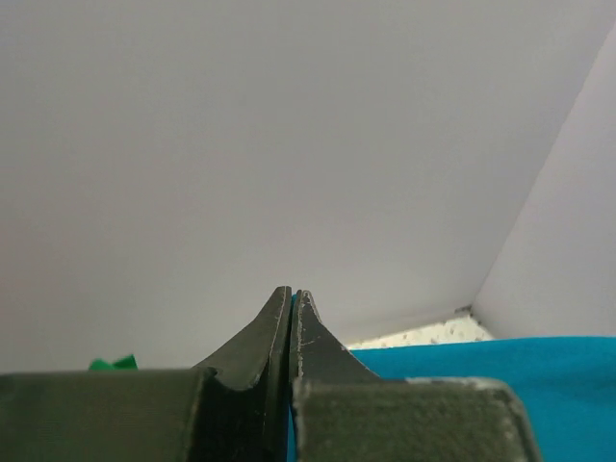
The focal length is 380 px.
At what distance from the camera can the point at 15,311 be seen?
0.480 m

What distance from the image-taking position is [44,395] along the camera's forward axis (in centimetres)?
3.2

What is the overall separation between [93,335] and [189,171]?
29.3 cm

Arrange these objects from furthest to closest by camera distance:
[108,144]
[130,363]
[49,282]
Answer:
[130,363]
[49,282]
[108,144]

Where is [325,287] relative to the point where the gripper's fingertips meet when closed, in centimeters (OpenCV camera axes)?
(3.0, 7.8, 57.6)

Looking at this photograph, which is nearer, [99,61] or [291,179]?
[99,61]

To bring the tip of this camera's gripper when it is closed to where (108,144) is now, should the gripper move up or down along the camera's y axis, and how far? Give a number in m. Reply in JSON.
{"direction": "up", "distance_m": 0.127}

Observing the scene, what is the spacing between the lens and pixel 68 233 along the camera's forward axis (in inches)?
18.03

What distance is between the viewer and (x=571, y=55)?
0.690 metres

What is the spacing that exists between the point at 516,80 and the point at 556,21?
0.353 ft

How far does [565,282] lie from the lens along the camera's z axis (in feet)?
2.668

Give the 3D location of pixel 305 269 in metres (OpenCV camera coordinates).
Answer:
(-0.015, 0.064, 0.675)

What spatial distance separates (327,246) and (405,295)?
0.959ft

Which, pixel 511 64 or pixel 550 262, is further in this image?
pixel 550 262

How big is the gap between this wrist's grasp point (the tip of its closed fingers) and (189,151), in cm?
37.8

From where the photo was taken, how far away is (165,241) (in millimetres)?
522

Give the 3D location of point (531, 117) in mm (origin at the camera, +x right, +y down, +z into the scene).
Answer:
(429, -229, 732)

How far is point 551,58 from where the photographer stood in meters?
0.673

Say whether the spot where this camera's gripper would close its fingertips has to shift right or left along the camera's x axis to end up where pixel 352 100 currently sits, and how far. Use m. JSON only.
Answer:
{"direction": "right", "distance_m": 0.063}

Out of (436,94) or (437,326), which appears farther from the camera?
(437,326)

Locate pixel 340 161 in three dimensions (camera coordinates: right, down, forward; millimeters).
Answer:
(40, -113, 582)

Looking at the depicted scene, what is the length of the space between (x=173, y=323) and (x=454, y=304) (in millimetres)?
716

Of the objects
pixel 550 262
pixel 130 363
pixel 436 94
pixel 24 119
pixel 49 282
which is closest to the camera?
pixel 24 119

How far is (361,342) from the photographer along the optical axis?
0.826m

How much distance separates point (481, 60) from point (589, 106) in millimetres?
318

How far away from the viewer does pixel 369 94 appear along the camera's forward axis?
0.544 metres

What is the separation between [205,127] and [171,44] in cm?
9.7
